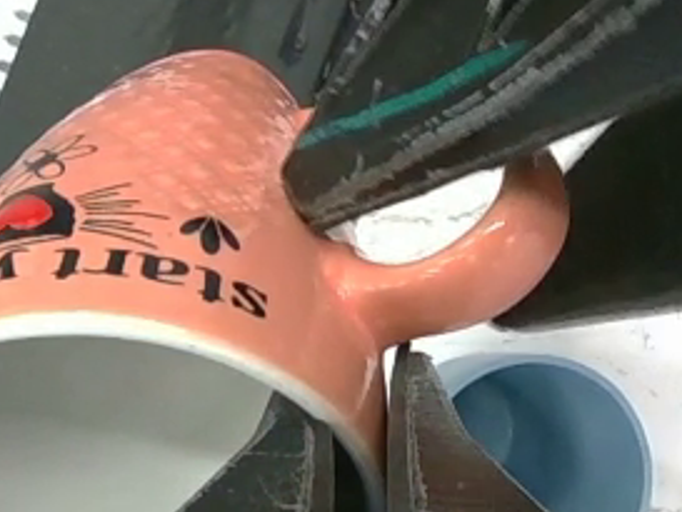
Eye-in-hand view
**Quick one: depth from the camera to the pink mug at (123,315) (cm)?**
From the look of it, the pink mug at (123,315) is 10.2 cm from the camera.

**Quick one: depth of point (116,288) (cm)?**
From the look of it, point (116,288) is 10.5 cm from the camera.

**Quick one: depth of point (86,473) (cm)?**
From the look of it, point (86,473) is 15.2 cm from the camera.

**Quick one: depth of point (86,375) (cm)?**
From the look of it, point (86,375) is 15.3 cm from the camera.

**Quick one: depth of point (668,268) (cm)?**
From the look of it, point (668,268) is 12.8 cm from the camera.

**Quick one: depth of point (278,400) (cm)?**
From the look of it, point (278,400) is 12.2 cm from the camera.

